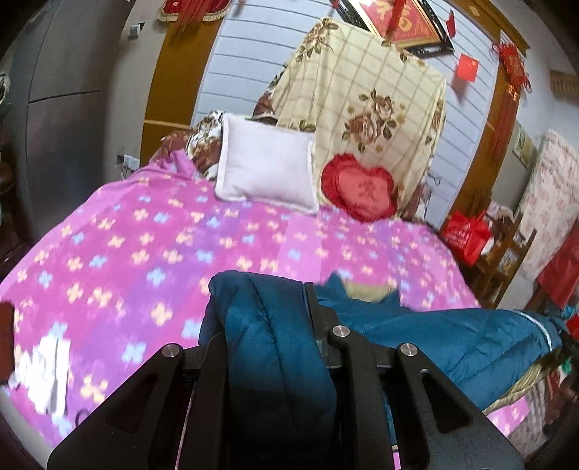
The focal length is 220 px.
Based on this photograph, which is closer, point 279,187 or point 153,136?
point 279,187

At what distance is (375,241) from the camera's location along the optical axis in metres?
0.826

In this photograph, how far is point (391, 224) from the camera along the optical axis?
1050 millimetres

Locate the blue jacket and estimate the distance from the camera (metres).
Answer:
(275,325), 0.078 metres

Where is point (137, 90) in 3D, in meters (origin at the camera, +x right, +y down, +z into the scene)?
(-0.918, -0.896, 0.920)

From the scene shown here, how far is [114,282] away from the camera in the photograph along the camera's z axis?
31.7 centimetres

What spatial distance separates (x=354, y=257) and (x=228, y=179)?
1.636 feet

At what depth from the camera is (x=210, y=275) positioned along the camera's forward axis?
42.7 cm

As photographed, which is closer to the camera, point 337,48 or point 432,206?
point 337,48

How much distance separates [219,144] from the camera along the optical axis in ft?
2.801

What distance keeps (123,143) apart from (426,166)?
1851 millimetres

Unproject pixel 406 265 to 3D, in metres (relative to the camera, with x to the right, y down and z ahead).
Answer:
(0.441, 0.110, 0.730)

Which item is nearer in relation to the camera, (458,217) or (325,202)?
(325,202)

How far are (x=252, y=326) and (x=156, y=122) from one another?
4.604ft

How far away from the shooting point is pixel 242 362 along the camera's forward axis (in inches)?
2.61

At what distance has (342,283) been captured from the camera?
47.7 centimetres

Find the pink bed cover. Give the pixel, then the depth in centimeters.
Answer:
(127, 253), 38.5 centimeters

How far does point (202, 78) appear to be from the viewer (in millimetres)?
925

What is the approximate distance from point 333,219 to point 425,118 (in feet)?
2.556
